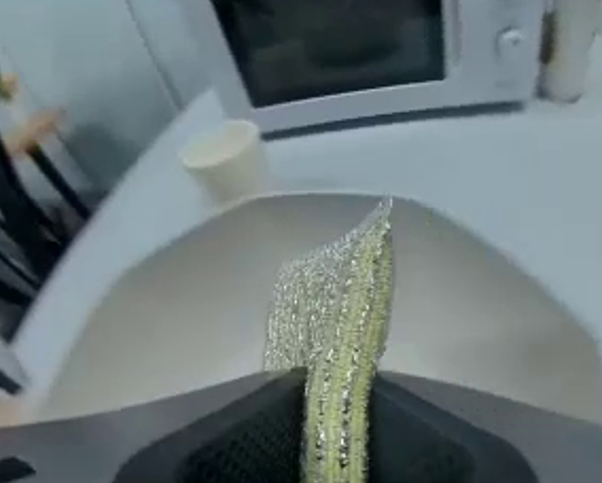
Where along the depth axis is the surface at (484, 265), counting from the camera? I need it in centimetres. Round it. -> 16 centimetres
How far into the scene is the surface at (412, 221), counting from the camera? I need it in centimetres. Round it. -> 19 centimetres
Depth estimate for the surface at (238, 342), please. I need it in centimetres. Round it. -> 26 centimetres
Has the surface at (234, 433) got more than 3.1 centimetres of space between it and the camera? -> yep
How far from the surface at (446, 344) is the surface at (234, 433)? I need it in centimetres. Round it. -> 17 centimetres
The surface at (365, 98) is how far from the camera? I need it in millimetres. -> 390 millimetres
